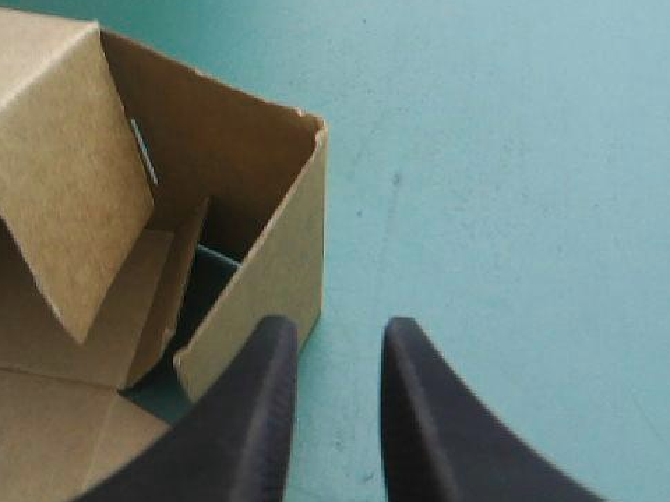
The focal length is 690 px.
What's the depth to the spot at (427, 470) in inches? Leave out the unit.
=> 3
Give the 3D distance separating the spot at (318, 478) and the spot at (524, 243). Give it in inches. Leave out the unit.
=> 8
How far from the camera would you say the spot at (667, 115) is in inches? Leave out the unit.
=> 20
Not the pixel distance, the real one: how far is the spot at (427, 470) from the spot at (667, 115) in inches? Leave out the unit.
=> 19
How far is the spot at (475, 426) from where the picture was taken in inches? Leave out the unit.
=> 3
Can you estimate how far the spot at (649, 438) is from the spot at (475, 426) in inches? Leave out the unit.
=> 14
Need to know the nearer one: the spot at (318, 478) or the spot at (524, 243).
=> spot at (318, 478)
